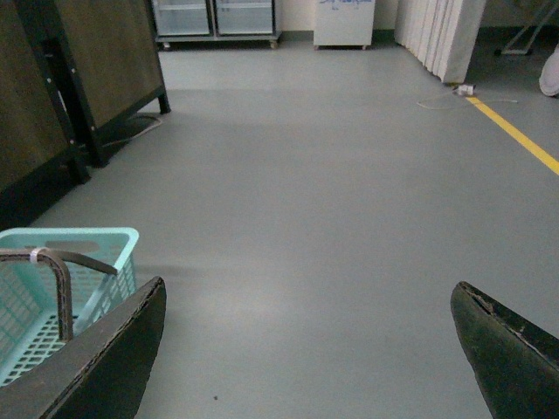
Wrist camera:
Estimate the distance from the camera to the spot at pixel [270, 371]. Use cm. Digits only.
64.7
the spot at pixel [342, 384] or the spot at pixel [129, 364] nearer to camera
spot at pixel [129, 364]
Depth of the spot at pixel [491, 339] from the viewer? Use cm. Digits only.
8.2
Need depth of the spot at pixel [48, 91] from the camera. Use cm. Digits only.
106.4
Report the depth value at the spot at pixel [84, 351]. Use cm. Digits only.
6.9
What is the depth value of the spot at pixel [352, 397]? Use cm. Digits only.
60.0
